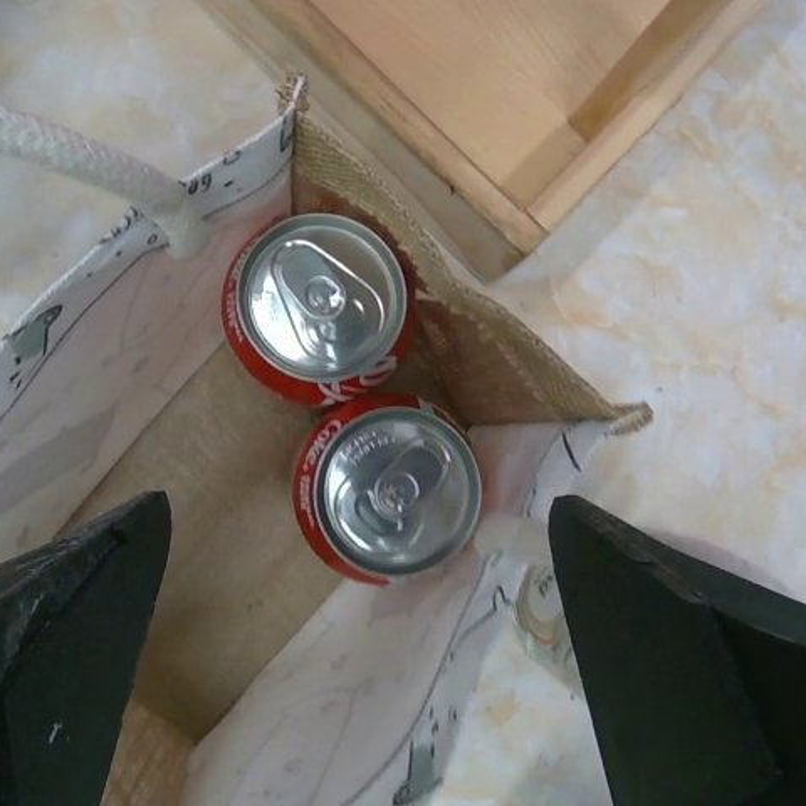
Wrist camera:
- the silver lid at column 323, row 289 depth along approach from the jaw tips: 8.1 centimeters
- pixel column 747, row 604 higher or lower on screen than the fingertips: lower
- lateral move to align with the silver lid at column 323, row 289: left: 1.3 centimeters
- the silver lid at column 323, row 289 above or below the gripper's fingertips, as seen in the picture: above
